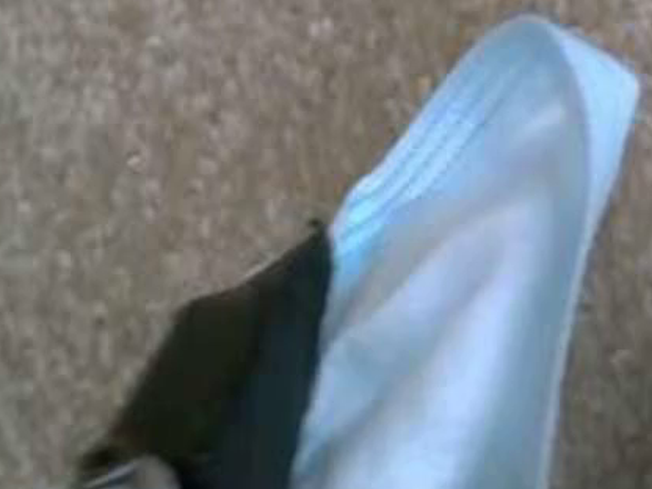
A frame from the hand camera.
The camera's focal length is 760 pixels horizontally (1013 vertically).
At what distance from the camera does the surface at (x=450, y=450) appear in centimeters? A rough figure will do. Just the number.
12
Depth estimate for the surface at (x=441, y=373), please. [centimeters] A rough figure will do. Just the number.
12
Tell me the distance between the surface at (x=536, y=286) and the surface at (x=376, y=303). [centimeters] A rough figure will do. Just the number.
3
Compute the norm of the vector from the surface at (x=450, y=450) to the surface at (x=461, y=307). [centimeters] A rough figure will do. Just the number.
2
